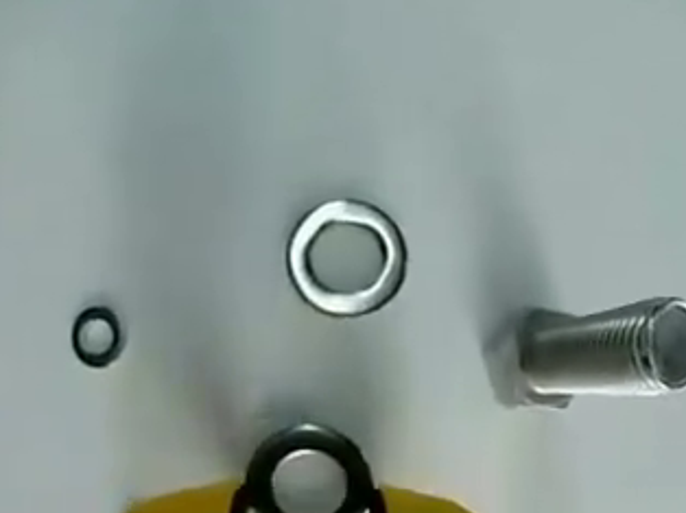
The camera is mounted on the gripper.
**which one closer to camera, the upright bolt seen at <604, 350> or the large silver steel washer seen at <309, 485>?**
the upright bolt

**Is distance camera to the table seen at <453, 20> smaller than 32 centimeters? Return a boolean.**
true

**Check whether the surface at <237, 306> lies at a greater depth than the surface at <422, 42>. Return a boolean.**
false

